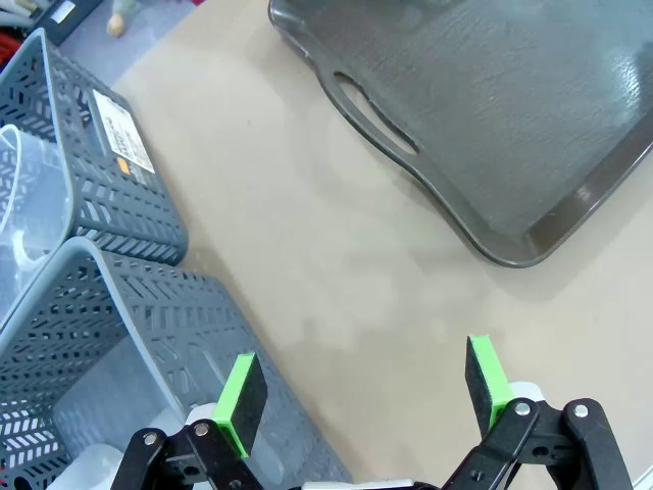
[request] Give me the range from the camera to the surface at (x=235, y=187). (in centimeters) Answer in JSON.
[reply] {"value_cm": 27.6}
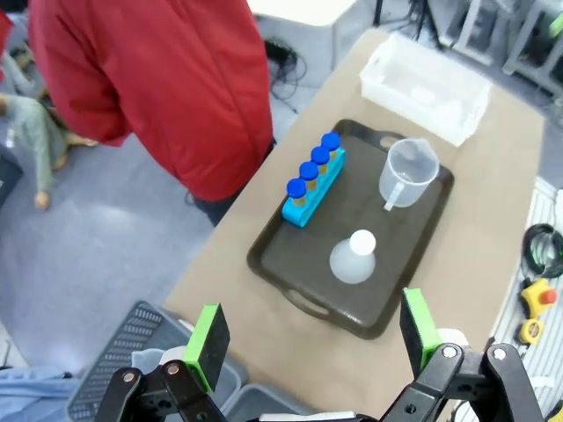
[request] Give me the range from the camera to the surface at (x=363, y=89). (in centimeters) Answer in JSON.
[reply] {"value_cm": 70.3}
